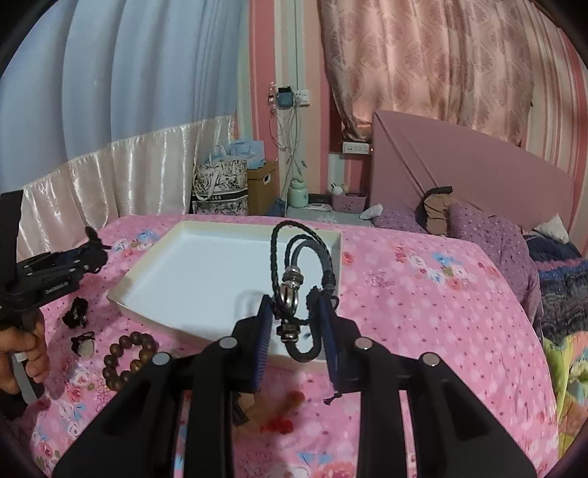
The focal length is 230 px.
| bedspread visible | yes |
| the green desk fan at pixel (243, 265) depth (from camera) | no green desk fan in view |
